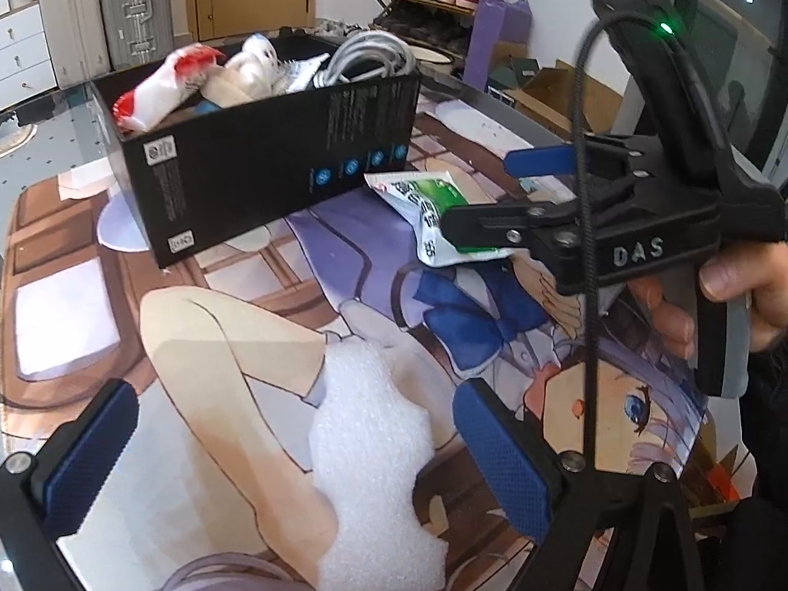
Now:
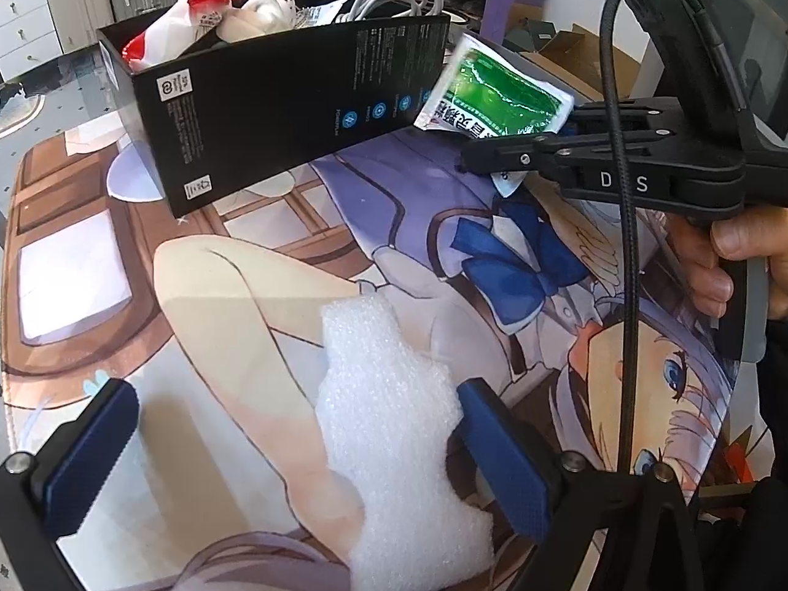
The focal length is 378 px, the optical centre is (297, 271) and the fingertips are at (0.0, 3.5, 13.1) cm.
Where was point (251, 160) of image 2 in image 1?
[230, 217]
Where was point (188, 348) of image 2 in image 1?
[170, 389]
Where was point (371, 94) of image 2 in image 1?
[344, 152]
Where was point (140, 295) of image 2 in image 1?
[128, 340]
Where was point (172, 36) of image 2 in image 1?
[159, 97]
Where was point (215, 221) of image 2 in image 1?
[196, 273]
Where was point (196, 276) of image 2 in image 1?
[178, 323]
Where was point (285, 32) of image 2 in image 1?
[264, 99]
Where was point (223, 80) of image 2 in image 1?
[205, 146]
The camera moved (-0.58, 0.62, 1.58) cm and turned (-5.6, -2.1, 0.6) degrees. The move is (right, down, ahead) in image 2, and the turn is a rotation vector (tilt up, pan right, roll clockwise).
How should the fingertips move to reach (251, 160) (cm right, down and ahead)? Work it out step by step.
Match in image 1: (230, 217)
Lens distortion: too large to triangulate
Depth ≈ 17.1 cm
Right of the camera ≈ -2.1 cm
Down from the camera ≈ -5.2 cm
Offset = (right, down, depth) − fingertips = (-2.1, -5.2, 17.1) − (0.0, 3.5, 13.1) = (-2.1, -8.7, 4.0) cm
Between the fingers? no
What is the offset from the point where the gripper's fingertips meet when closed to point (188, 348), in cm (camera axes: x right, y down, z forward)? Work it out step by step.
Match in image 1: (170, 389)
Lens distortion: small
Corrected for the turn = (170, 389) rotated by (5.6, 2.1, -0.6) degrees = (189, 350)
Parallax in y = 350 − 348 = 2 px, too small to triangulate
Depth ≈ 13.0 cm
Right of the camera ≈ -3.9 cm
Down from the camera ≈ 2.8 cm
Offset = (right, down, depth) − fingertips = (-3.9, 2.8, 13.0) − (0.0, 3.5, 13.1) = (-3.9, -0.7, -0.1) cm
Between the fingers? maybe
